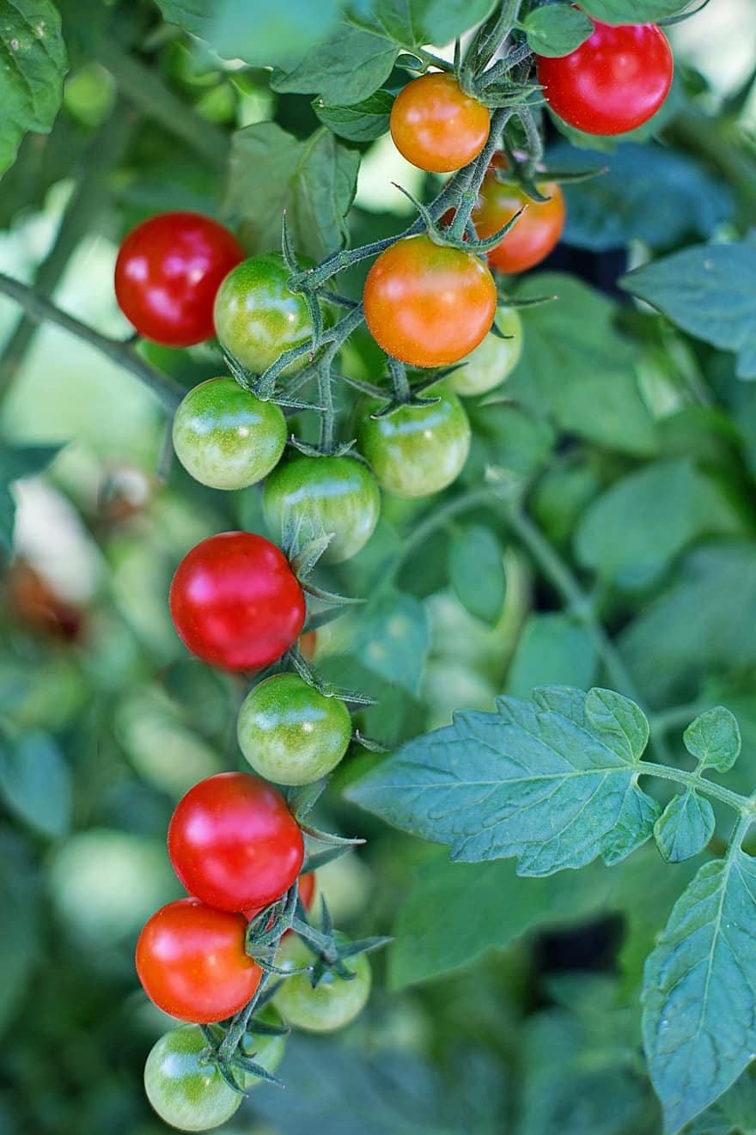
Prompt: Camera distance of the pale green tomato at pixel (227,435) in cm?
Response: about 32.8 cm

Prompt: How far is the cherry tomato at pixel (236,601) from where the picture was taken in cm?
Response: about 33.2 cm

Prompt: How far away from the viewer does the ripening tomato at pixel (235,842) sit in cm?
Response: about 32.1 cm

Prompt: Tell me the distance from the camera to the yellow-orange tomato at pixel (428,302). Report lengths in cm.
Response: about 31.0 cm

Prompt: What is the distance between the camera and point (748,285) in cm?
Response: about 42.6 cm

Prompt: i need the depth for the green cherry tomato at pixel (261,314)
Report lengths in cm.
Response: about 33.7 cm

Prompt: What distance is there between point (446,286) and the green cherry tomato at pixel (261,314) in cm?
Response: about 4.6 cm

